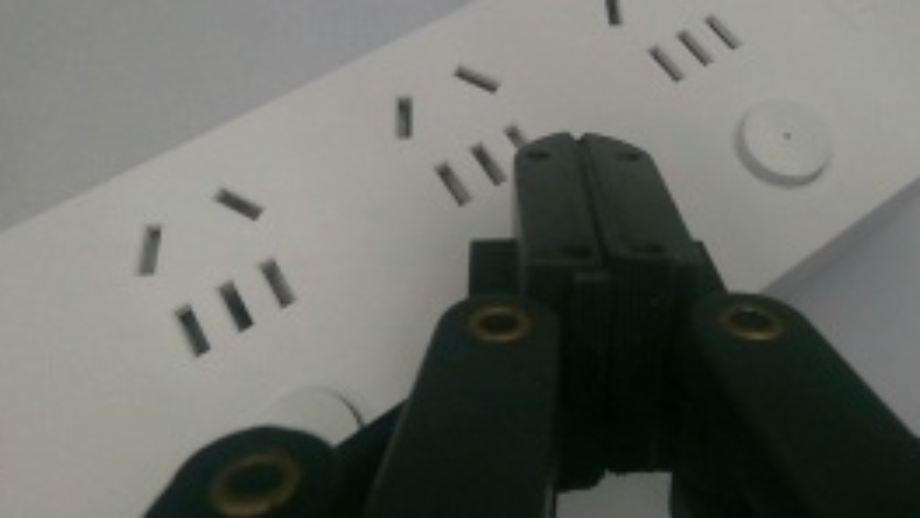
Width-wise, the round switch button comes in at 0.015 m.
